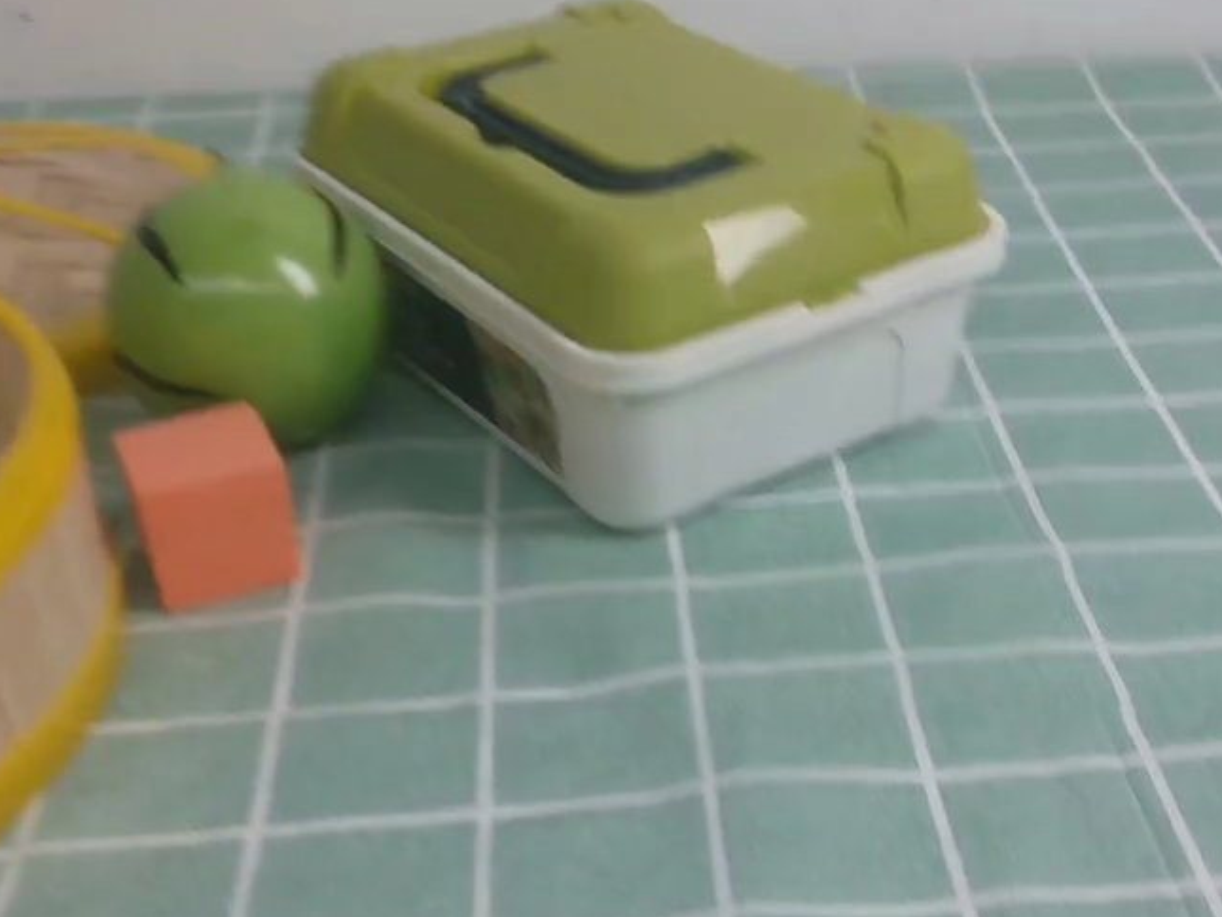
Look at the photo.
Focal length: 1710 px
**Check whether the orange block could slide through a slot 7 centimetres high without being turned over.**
Yes.

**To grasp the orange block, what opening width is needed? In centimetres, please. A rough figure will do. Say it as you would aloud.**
Four centimetres.

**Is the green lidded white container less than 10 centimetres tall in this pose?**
Yes.

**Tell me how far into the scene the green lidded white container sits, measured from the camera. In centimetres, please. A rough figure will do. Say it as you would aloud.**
Forty centimetres.

